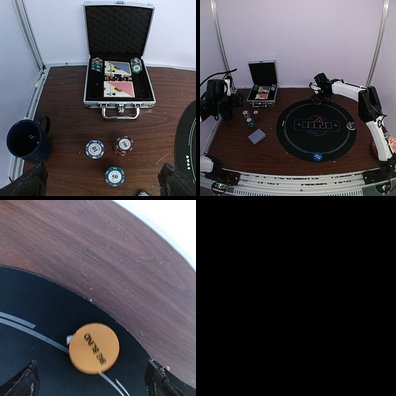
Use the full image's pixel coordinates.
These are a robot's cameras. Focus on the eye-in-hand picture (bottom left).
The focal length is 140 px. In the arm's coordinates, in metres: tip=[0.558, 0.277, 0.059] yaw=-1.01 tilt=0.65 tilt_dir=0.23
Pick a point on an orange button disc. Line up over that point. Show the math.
Orange button disc: at (94, 348)
Where the gripper would land: (85, 361)
Error right in the picture: about 0.008 m
Error up in the picture: about 0.013 m
Picture right, in the arm's axes = (cos(yaw), sin(yaw)) = (cos(-1.01), sin(-1.01)) = (0.532, -0.847)
Picture up, in the arm's axes = (-sin(yaw), cos(yaw)) = (0.847, 0.532)
Move = error right * picture right + error up * picture up = 0.008 * (0.532, -0.847) + 0.013 * (0.847, 0.532) = (0.015, 0.000) m
Goal = tip + move = (0.558, 0.277) + (0.015, 0.000) = (0.573, 0.277) m
Distance to move = sqrt(0.015^2 + 0.000^2) = 0.015 m
Lined up before the move (within 0.02 m)? 0.015 < 0.02, so yes
